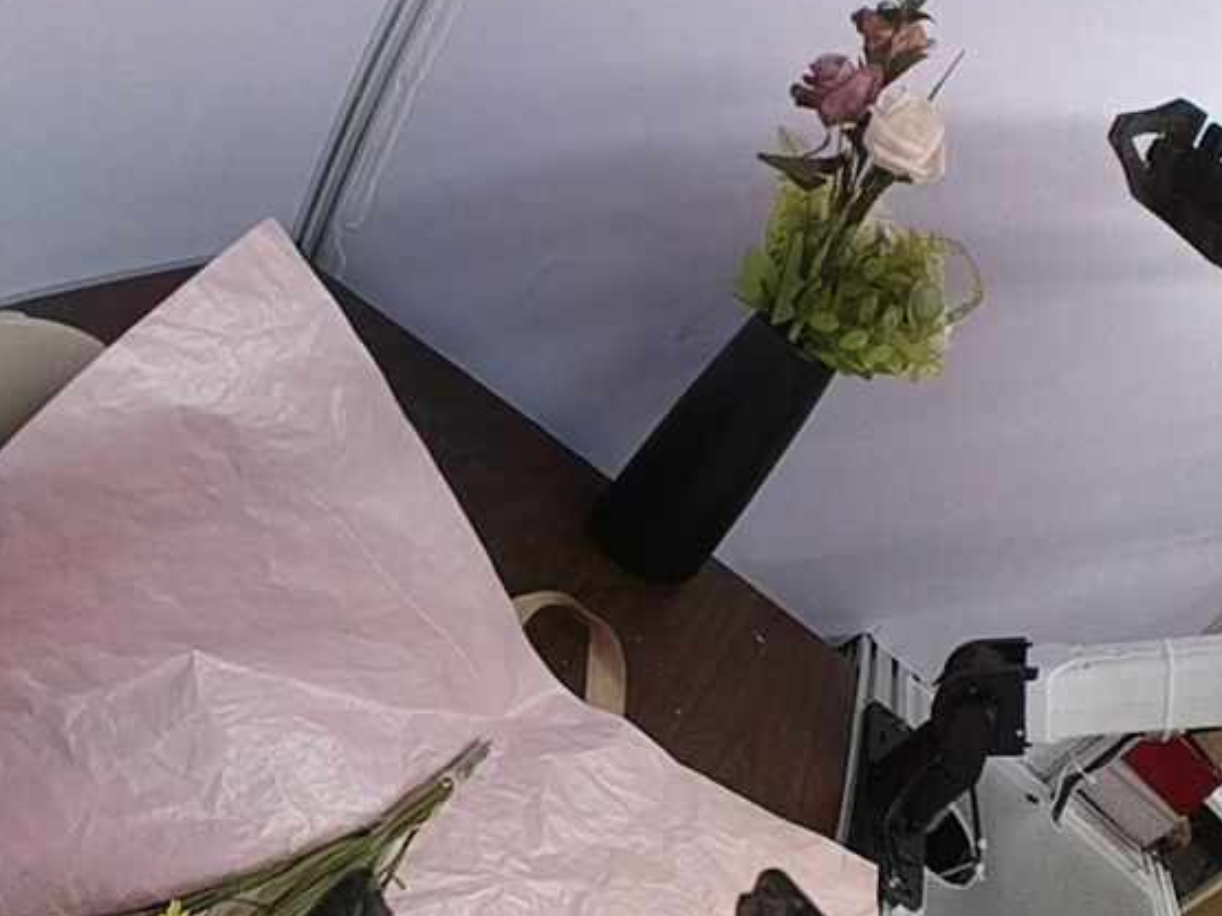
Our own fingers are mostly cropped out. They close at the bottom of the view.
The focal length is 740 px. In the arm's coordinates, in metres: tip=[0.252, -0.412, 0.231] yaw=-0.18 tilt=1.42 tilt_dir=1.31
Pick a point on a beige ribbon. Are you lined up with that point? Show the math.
Beige ribbon: pixel (606, 679)
Going straight down, the gripper lands: below the image
Offset right in the image ≈ 0.134 m
Offset up in the image ≈ 0.281 m
Image right, in the arm's axes = (cos(yaw), sin(yaw)) = (cos(-0.18), sin(-0.18)) = (0.984, -0.179)
Image up, in the arm's axes = (-sin(yaw), cos(yaw)) = (0.179, 0.984)
Move = offset right × image right + offset up × image up = 0.134 × (0.984, -0.179) + 0.281 × (0.179, 0.984) = (0.182, 0.253) m
New position = tip + move = (0.252, -0.412) + (0.182, 0.253) = (0.434, -0.159) m
Length of the move = √(0.182² + 0.253²) = 0.312 m
Lined up (within 0.02 m)? 0.312 ≥ 0.02, so no
